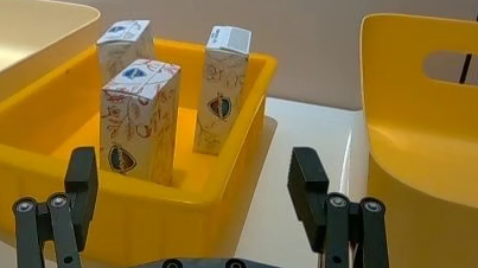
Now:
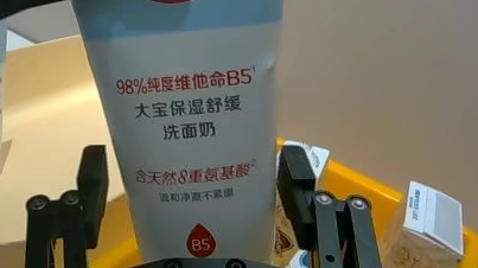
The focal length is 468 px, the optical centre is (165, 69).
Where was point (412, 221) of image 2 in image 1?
[212, 43]
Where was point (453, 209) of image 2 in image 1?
[244, 34]
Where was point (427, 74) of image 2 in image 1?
out of view
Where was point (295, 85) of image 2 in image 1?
out of view
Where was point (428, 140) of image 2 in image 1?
[233, 7]
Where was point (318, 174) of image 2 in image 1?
[139, 33]
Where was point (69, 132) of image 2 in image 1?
out of view
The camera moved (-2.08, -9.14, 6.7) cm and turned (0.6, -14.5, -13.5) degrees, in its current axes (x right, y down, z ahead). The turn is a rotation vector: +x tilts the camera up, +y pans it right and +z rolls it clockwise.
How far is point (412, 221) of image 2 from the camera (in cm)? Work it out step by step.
In image 1: (212, 43)
Lens distortion: small
Without the rotation = (212, 43) rotated by (-0.6, 14.5, 13.5) degrees = (341, 73)
Disparity in y = 73 − 221 = -148 px
Pixels from centre = 73 − 69 = 4 px
Depth = (focal length × move down − pixels from centre × move ahead) ÷ disparity = (468 × (-9.14) − 4 × 6.7) ÷ (-148) = (-4277.52 − 26.8) ÷ (-148) = -4304.32 ÷ (-148) = 29.1 cm
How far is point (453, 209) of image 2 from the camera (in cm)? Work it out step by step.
In image 1: (244, 34)
Lens distortion: small
Without the rotation = (244, 34) rotated by (-0.6, 14.5, 13.5) degrees = (379, 72)
Disparity in y = 72 − 209 = -137 px
Pixels from centre = 72 − 69 = 3 px
Depth = (focal length × move down − pixels from centre × move ahead) ÷ disparity = (468 × (-9.14) − 3 × 6.7) ÷ (-137) = (-4277.52 − 20.1) ÷ (-137) = -4297.62 ÷ (-137) = 31.4 cm
